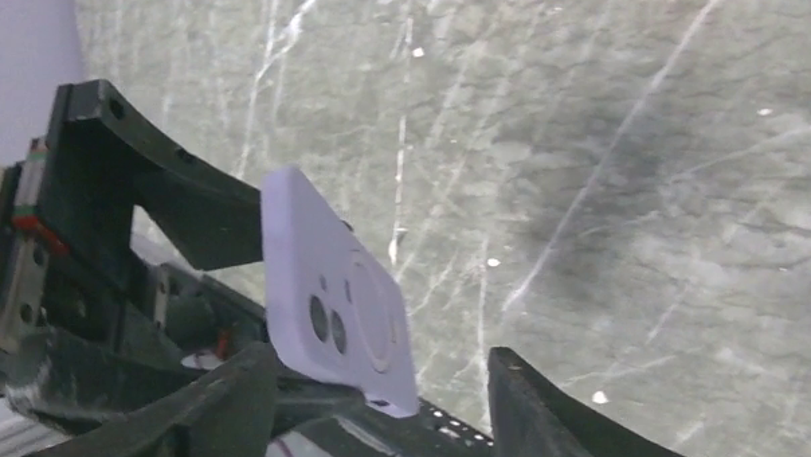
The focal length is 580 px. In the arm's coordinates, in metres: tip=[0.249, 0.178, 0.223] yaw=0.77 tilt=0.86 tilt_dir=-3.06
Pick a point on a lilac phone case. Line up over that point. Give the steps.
Lilac phone case: pixel (335, 300)
Going straight down, the gripper lands at: (672, 206)
Gap right in the picture ≈ -0.058 m
Gap up in the picture ≈ -0.012 m
Picture right, in the arm's axes = (cos(yaw), sin(yaw)) = (cos(0.77), sin(0.77)) = (0.718, 0.696)
Picture up, in the arm's axes = (-sin(yaw), cos(yaw)) = (-0.696, 0.718)
Move = gap right × picture right + gap up × picture up = -0.058 × (0.718, 0.696) + (-0.012) × (-0.696, 0.718) = (-0.033, -0.049) m
Target = tip + move = (0.249, 0.178) + (-0.033, -0.049) = (0.216, 0.129) m
Length of the move = √((-0.033)² + (-0.049)²) = 0.059 m
Already lined up (within 0.02 m)? 0.059 ≥ 0.02, so no
